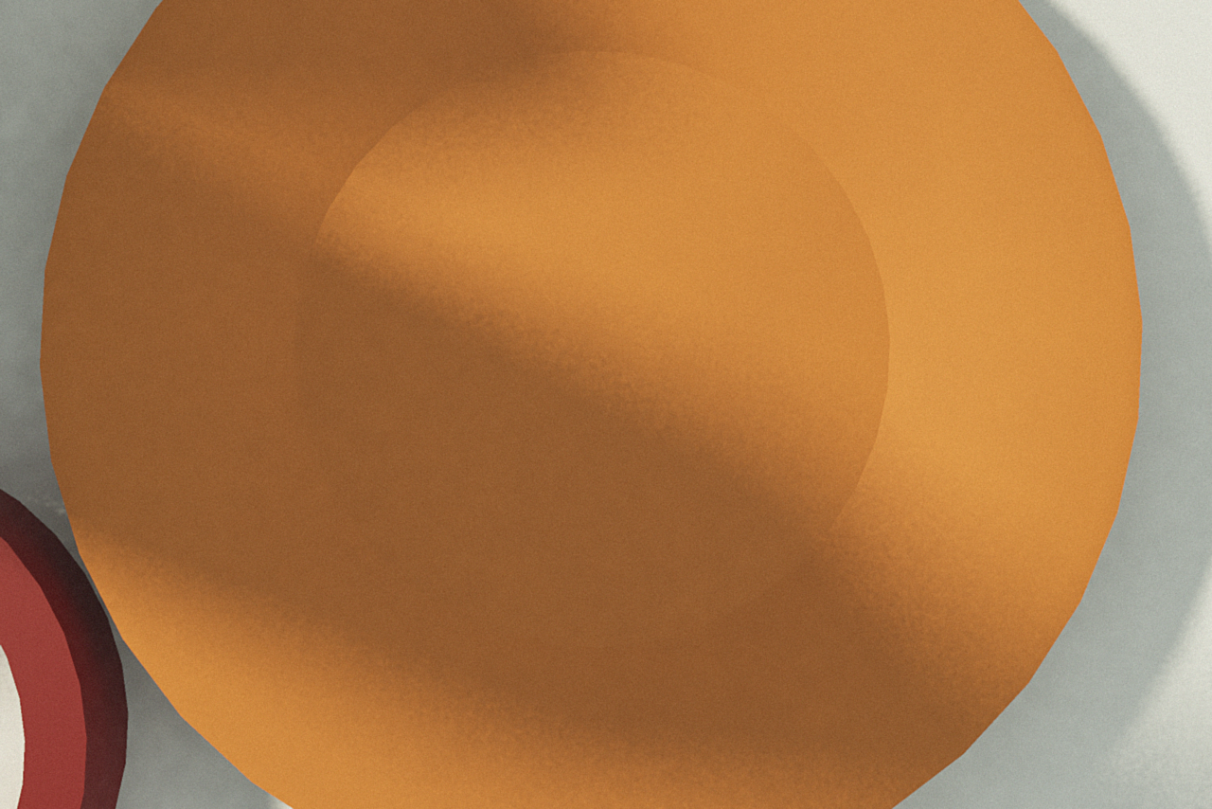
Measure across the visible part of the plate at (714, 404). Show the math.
Physical size ≈ 17.4 cm
Opposite edges: (44, 404), (1138, 404)
Apparent size = 1138 − 44 = 1094 px
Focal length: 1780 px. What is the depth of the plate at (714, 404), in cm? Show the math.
Depth = focal length × physical size / apparent size = 1780 × 17.4 / 1094 = 28.3 cm
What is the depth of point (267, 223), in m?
0.292
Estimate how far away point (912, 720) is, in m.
0.283
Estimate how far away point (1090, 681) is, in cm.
29.9
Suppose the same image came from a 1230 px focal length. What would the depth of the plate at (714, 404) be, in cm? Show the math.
Depth = focal length × physical size / apparent size = 1230 × 17.4 / 1094 = 19.6 cm
